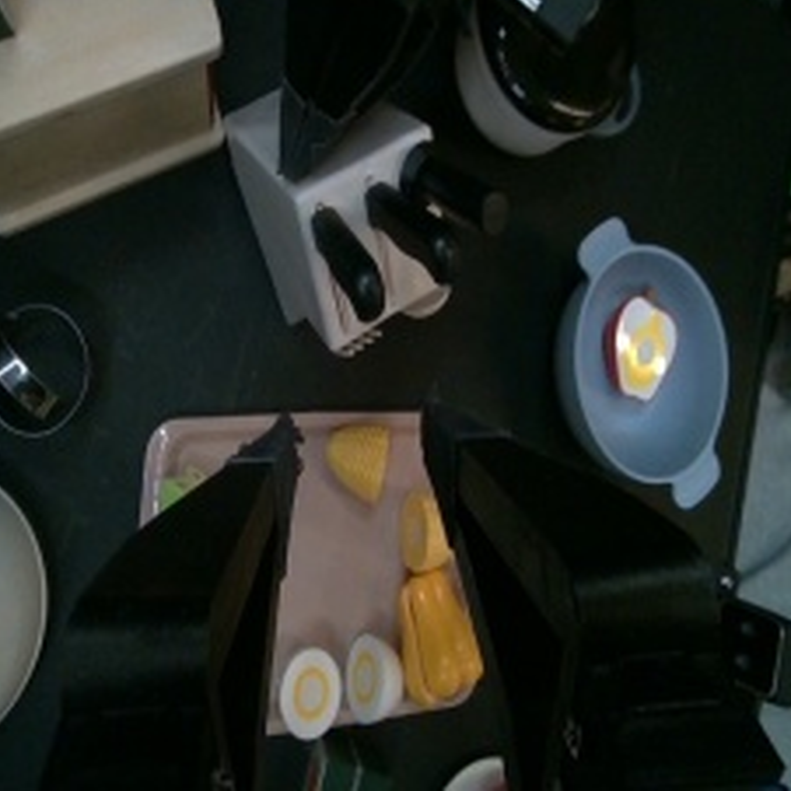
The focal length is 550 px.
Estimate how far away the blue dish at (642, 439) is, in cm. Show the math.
Actual size ≈ 13.5 cm
Edge pixels: (558, 364), (726, 364)
Size in pixels = 726 - 558 = 168 px
Distance from the camera = focal length * actual size / size in pixels = 550 * 13.5 / 168 = 44.2 cm
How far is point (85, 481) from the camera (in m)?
0.355
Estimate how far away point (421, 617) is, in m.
0.361
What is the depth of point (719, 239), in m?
0.513
